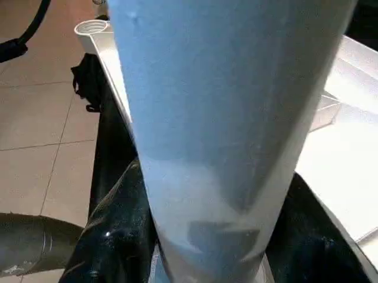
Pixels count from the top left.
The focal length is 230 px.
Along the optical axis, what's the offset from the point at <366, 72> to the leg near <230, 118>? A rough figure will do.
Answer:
-0.25 meters
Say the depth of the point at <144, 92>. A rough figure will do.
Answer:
0.05 meters
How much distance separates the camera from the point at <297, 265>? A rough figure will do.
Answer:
0.07 meters
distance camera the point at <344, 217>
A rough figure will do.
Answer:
0.18 meters
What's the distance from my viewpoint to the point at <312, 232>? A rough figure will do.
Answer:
0.06 meters
